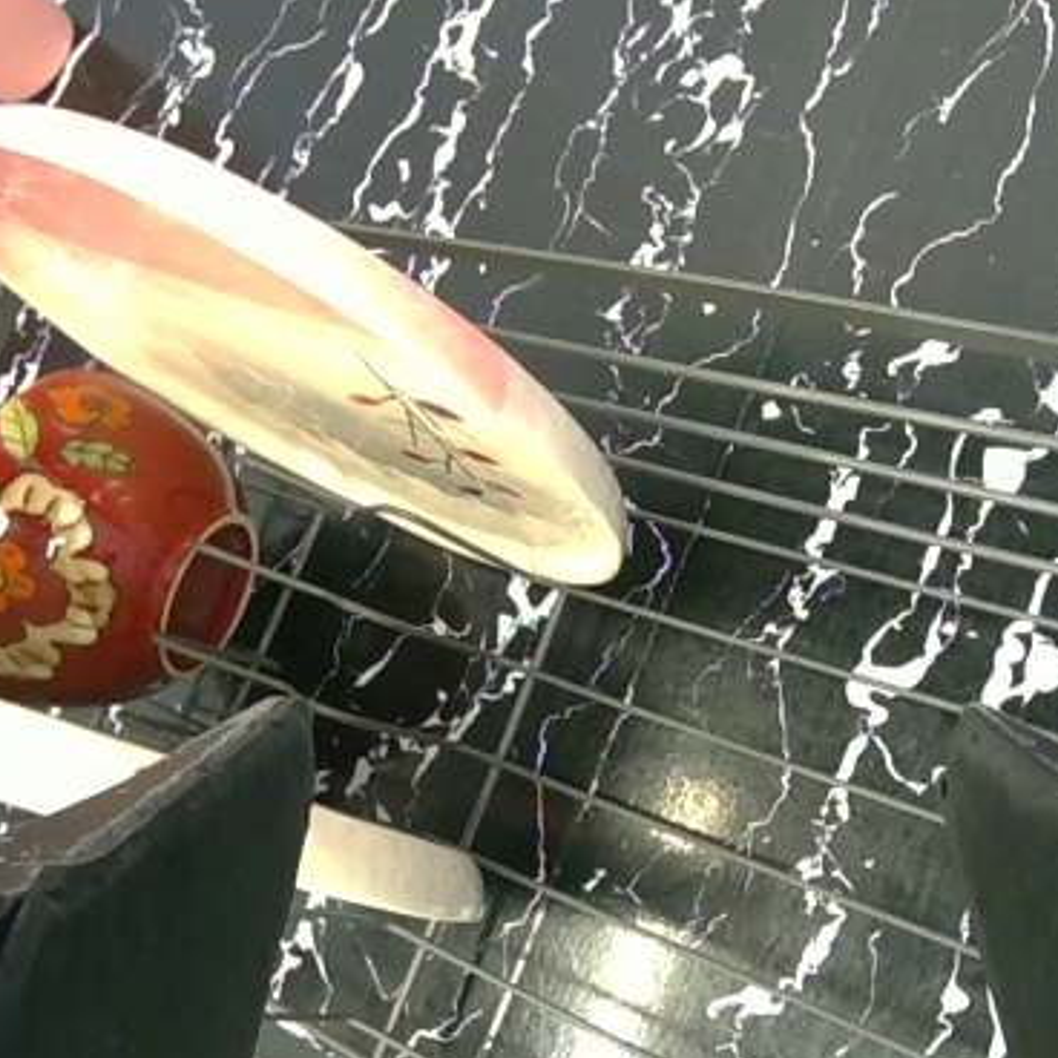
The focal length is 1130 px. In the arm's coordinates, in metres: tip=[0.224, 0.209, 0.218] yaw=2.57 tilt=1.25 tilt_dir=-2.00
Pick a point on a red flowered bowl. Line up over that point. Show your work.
Red flowered bowl: pixel (79, 513)
Spot straight below the gripper: (899, 870)
Gap right in the image ≈ -0.208 m
Gap up in the image ≈ 0.100 m
Image right, in the arm's axes = (cos(yaw), sin(yaw)) = (cos(2.57), sin(2.57)) = (-0.841, 0.541)
Image up, in the arm's axes = (-sin(yaw), cos(yaw)) = (-0.541, -0.841)
Move = gap right × image right + gap up × image up = -0.208 × (-0.841, 0.541) + 0.100 × (-0.541, -0.841) = (0.121, -0.197) m
New position = tip + move = (0.224, 0.209) + (0.121, -0.197) = (0.345, 0.012) m
Distance to move = √(0.121² + (-0.197)²) = 0.231 m
Lined up before the move (within 0.02 m)? 0.231 ≥ 0.02, so no
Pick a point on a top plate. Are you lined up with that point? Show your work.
Top plate: pixel (205, 288)
Spot straight below the gripper: (899, 870)
Gap right in the image ≈ -0.133 m
Gap up in the image ≈ 0.135 m
Image right, in the arm's axes = (cos(yaw), sin(yaw)) = (cos(2.57), sin(2.57)) = (-0.841, 0.541)
Image up, in the arm's axes = (-sin(yaw), cos(yaw)) = (-0.541, -0.841)
Move = gap right × image right + gap up × image up = -0.133 × (-0.841, 0.541) + 0.135 × (-0.541, -0.841) = (0.039, -0.185) m
New position = tip + move = (0.224, 0.209) + (0.039, -0.185) = (0.263, 0.024) m
Distance to move = √(0.039² + (-0.185)²) = 0.189 m
Lined up (within 0.02 m)? 0.189 ≥ 0.02, so no
